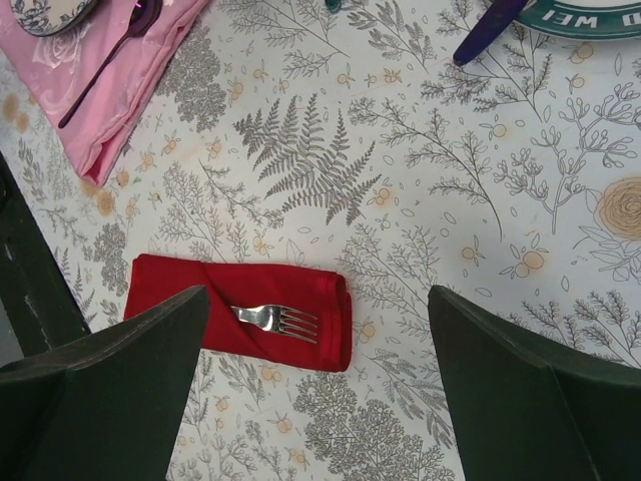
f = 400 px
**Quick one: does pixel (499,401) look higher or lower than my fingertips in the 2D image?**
lower

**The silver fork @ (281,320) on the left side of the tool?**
yes

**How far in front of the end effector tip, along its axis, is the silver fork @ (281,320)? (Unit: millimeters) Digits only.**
85

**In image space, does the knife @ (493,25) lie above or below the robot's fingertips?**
above

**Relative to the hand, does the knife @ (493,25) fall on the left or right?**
right

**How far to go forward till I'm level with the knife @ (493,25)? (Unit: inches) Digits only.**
7.2

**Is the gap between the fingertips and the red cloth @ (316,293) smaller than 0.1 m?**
no

